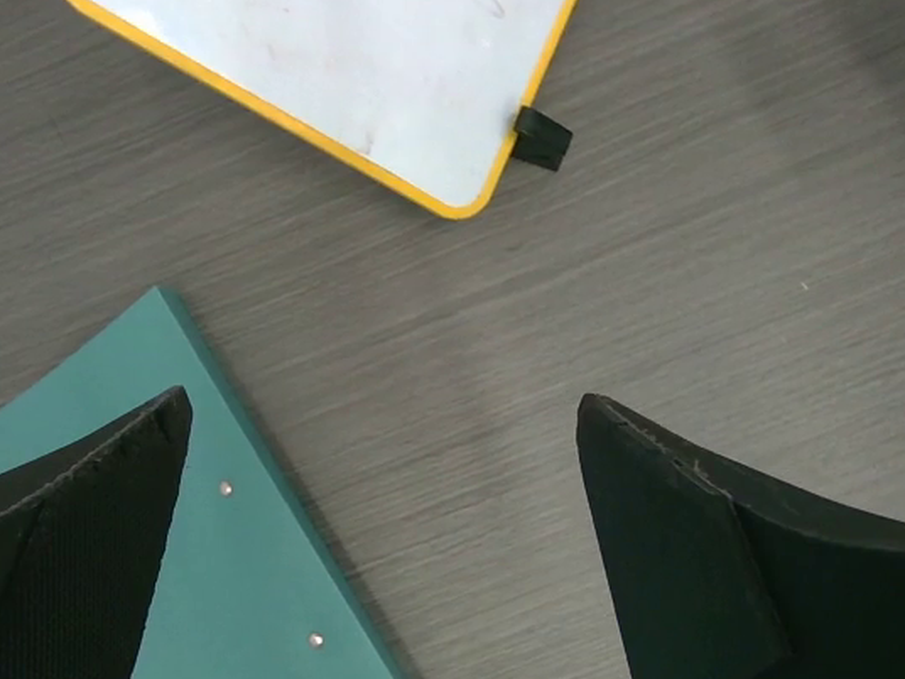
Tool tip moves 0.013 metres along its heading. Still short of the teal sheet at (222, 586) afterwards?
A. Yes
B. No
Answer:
A
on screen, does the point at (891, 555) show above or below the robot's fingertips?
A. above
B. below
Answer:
B
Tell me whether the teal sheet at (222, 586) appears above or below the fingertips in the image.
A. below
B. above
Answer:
A
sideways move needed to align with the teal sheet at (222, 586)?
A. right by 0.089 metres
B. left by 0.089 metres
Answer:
B
